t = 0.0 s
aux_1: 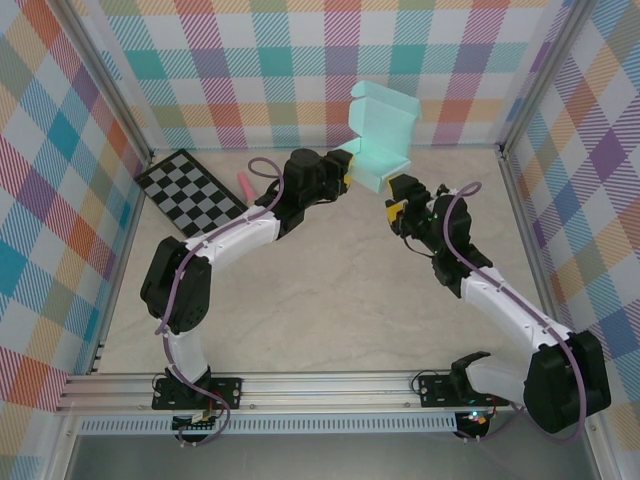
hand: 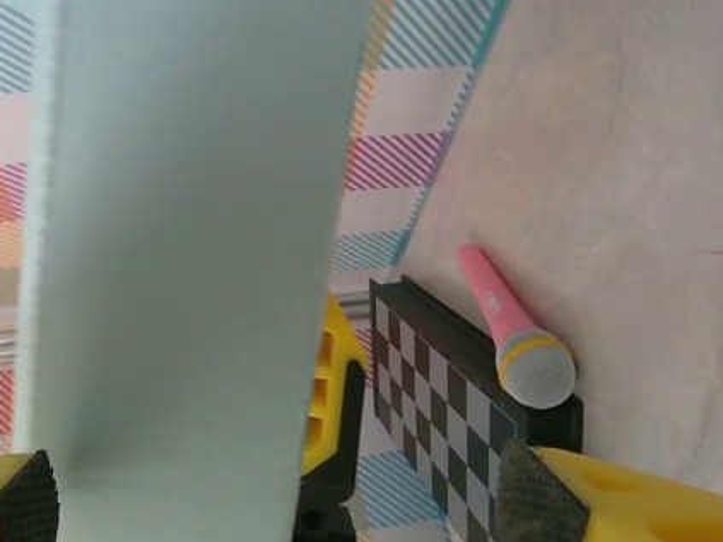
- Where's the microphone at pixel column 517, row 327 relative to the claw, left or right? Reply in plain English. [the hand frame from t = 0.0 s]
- Pretty sure it's right.
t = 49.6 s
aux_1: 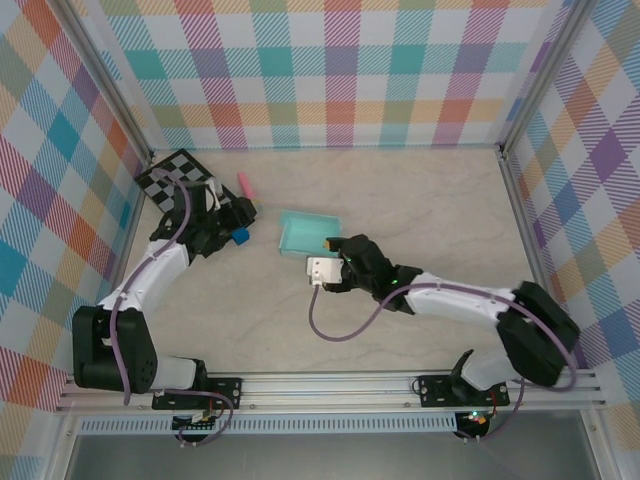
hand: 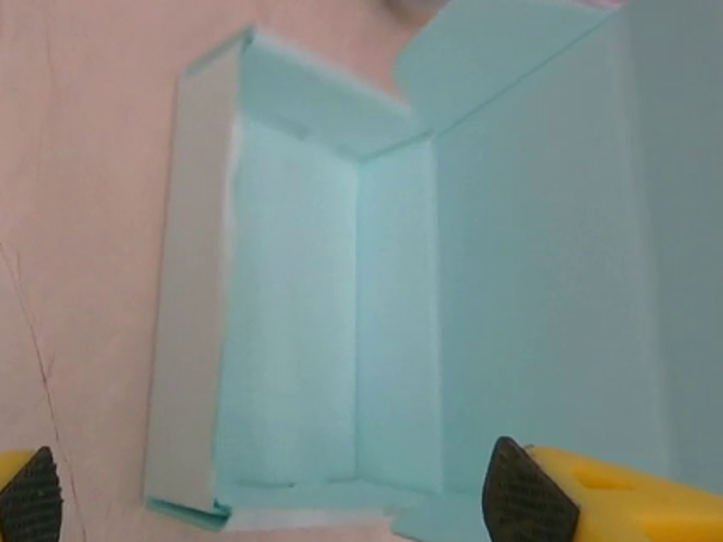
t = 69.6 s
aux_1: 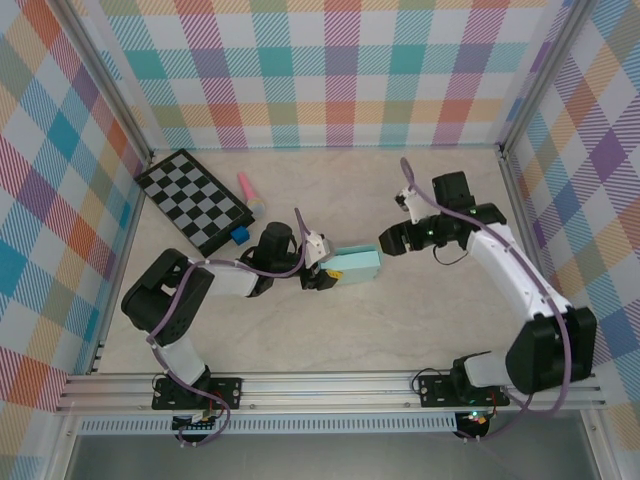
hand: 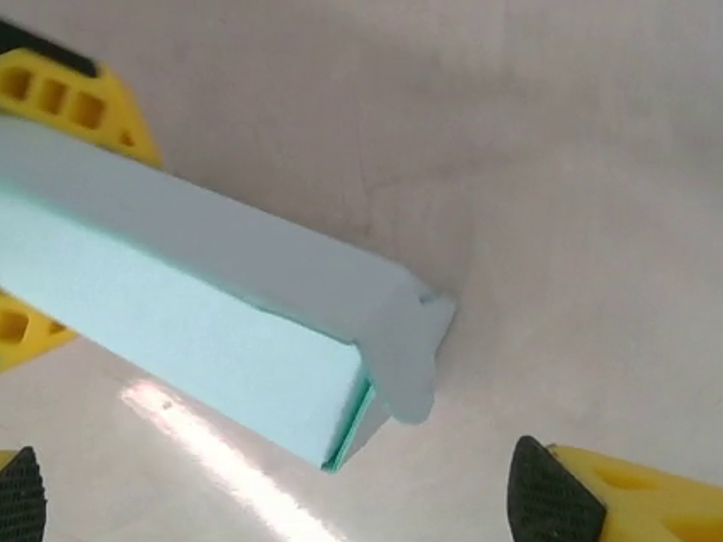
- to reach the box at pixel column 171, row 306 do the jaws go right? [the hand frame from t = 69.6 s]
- No.
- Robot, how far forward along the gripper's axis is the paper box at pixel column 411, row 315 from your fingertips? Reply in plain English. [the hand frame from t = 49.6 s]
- 0.153 m from the fingertips.
